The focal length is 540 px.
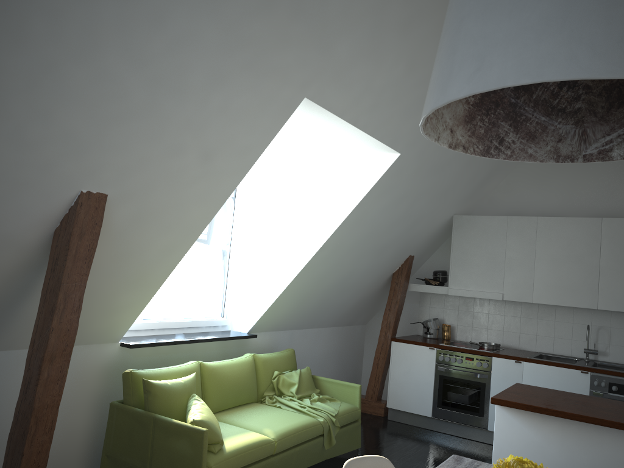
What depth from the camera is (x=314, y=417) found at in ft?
14.1

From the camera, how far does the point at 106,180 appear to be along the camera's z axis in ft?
8.91

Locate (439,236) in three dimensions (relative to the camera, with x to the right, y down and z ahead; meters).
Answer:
(1.51, 0.03, 6.39)

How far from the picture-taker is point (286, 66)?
2911mm

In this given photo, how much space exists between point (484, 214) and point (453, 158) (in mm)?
1628

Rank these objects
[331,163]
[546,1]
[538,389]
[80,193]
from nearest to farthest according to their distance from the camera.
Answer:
[546,1]
[80,193]
[538,389]
[331,163]

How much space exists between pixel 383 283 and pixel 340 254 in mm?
1481

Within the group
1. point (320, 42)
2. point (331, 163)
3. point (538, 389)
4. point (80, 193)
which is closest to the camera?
point (80, 193)

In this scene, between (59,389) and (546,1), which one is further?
(59,389)

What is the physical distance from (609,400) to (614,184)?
9.98 ft

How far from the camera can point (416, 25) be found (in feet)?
11.0

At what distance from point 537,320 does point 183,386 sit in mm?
4119

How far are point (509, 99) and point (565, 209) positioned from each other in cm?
487

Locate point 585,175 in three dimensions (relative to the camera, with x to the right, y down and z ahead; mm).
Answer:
(2983, -642, 5898)

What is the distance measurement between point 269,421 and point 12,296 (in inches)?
77.9

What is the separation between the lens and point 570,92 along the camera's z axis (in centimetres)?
159

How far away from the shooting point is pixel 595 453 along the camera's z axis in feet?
9.70

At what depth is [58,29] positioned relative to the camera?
205 centimetres

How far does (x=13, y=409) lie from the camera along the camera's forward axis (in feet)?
10.5

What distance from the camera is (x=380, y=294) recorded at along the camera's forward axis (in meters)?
6.57

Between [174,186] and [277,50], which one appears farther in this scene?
[174,186]

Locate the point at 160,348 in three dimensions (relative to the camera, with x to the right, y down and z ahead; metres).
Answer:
(-1.16, 0.88, 4.15)

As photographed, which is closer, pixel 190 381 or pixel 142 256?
pixel 142 256
